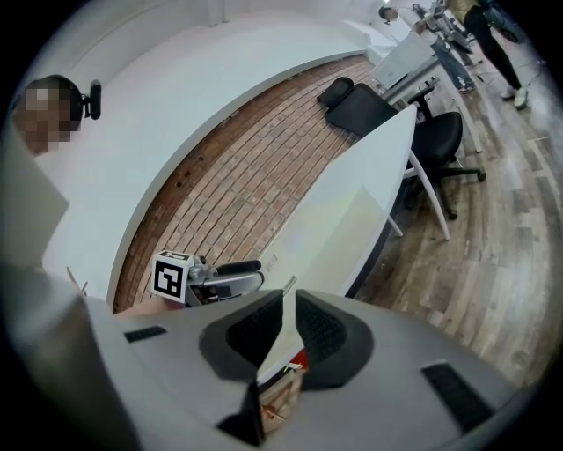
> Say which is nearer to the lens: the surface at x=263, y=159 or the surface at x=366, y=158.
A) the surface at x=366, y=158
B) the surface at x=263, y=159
A
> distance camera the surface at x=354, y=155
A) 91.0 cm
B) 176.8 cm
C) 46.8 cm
C
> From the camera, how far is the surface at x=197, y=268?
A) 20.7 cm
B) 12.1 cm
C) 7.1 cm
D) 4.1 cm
A
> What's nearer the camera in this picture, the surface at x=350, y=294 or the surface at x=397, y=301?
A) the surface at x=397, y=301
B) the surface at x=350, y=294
A
